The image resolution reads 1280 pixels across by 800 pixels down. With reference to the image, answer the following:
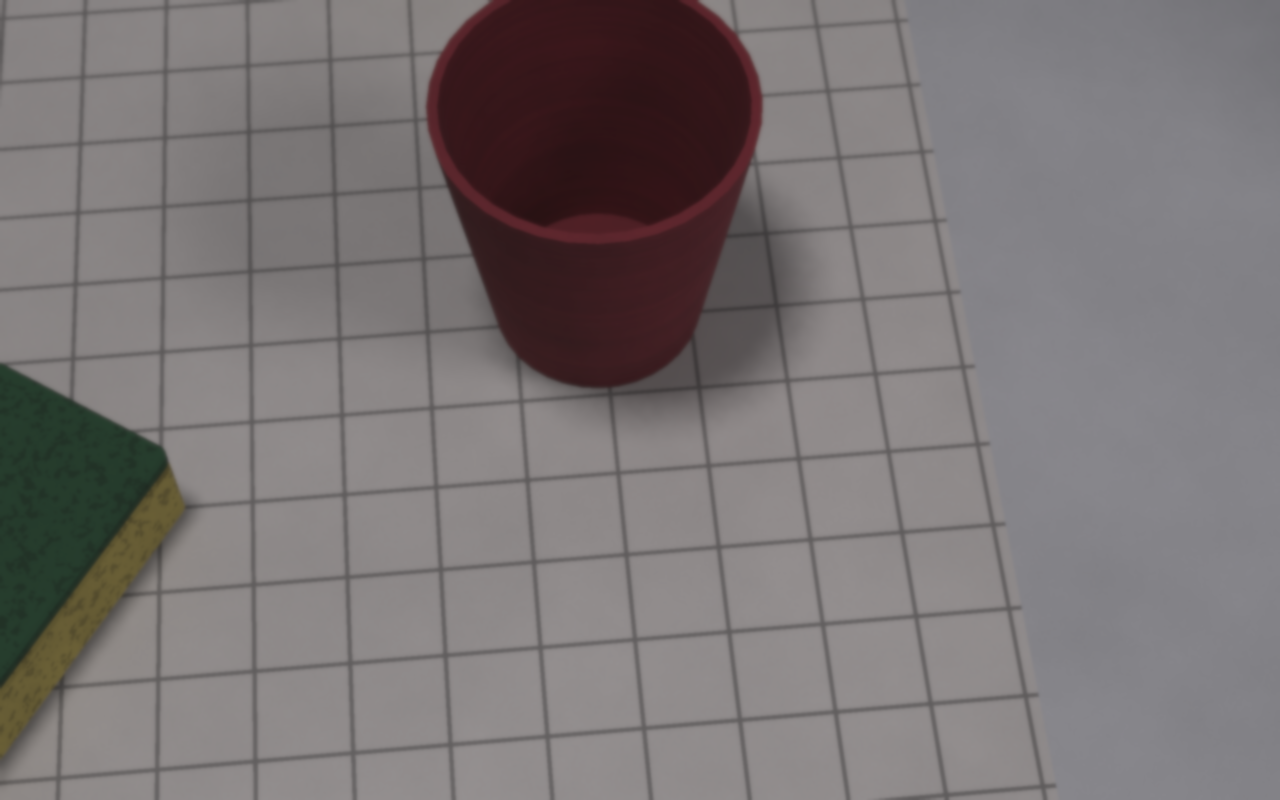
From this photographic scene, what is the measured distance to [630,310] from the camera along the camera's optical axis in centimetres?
61.8

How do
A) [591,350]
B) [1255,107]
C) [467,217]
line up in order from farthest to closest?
[1255,107] → [591,350] → [467,217]

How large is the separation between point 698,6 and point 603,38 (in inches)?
1.32

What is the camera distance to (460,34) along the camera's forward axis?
0.610 meters

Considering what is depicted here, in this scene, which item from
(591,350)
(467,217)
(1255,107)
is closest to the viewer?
(467,217)

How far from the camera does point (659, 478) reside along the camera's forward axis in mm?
652

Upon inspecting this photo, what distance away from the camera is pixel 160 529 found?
2.081 feet

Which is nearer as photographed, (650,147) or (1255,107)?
(650,147)

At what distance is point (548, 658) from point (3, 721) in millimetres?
145

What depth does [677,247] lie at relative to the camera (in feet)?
1.943

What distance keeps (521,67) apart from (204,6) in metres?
0.151

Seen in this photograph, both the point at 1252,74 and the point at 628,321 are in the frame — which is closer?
the point at 628,321

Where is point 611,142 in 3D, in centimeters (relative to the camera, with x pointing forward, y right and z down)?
(66.8, -0.8, -7.5)

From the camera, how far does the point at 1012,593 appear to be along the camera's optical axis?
63.5cm

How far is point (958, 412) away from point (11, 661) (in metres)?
0.273

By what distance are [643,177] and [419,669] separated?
0.529 feet

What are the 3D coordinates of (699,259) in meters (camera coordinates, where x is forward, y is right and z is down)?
(0.612, 0.016, -0.038)

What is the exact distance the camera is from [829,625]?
2.065ft

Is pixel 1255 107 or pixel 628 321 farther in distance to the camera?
pixel 1255 107

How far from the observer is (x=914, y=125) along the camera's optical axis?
0.715 metres

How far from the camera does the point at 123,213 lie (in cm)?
69.6

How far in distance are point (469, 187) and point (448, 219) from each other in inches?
4.41

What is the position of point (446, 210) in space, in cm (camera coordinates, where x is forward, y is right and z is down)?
(69.7, -5.9, -5.8)
